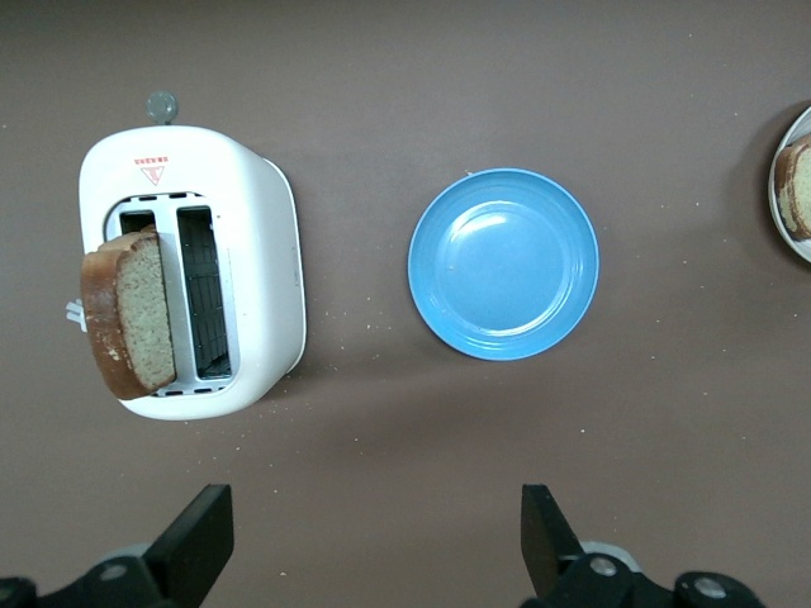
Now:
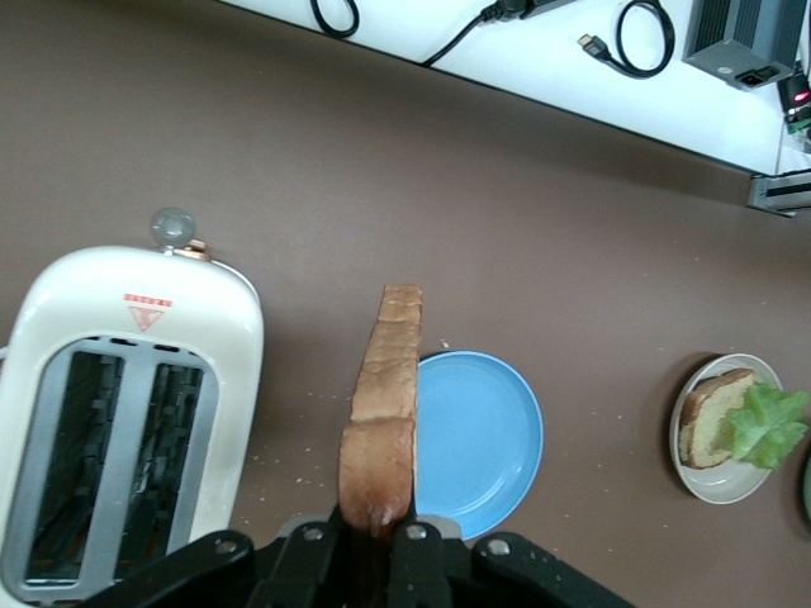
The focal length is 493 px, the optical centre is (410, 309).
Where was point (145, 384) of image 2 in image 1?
[172, 227]
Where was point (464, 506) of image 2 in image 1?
[532, 324]
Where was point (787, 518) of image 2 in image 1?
out of view
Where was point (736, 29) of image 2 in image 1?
out of view
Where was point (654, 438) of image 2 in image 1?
[752, 219]
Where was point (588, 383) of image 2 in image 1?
[646, 175]
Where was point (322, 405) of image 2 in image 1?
[369, 258]
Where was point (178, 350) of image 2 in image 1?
[186, 194]
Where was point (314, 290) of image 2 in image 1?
[333, 157]
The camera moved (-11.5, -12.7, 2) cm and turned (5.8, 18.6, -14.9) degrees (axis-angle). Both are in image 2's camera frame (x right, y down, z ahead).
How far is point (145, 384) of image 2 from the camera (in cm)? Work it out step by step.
In image 1: (172, 227)
Lens distortion: small
With the camera's turn undone = (172, 227) rotated by (-5.8, -18.6, 14.9) degrees = (-29, 169)
Disparity in y = 169 − 384 = -215 px
Pixels from centre = 169 − 309 = -140 px
Depth = (focal length × move down − pixels from centre × move ahead) / disparity = (493 × (-12.7) − (-140) × 2) / (-215) = (-6261.1 − (-280)) / (-215) = -5981.1 / (-215) = 27.8 cm
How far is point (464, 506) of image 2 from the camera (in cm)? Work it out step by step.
In image 1: (532, 324)
Lens distortion: small
With the camera's turn undone = (532, 324) rotated by (-5.8, -18.6, 14.9) degrees = (357, 383)
Disparity in y = 383 − 506 = -123 px
Pixels from centre = 383 − 309 = 74 px
Depth = (focal length × move down − pixels from centre × move ahead) / disparity = (493 × (-12.7) − 74 × 2) / (-123) = (-6261.1 − 148) / (-123) = -6409.1 / (-123) = 52.1 cm
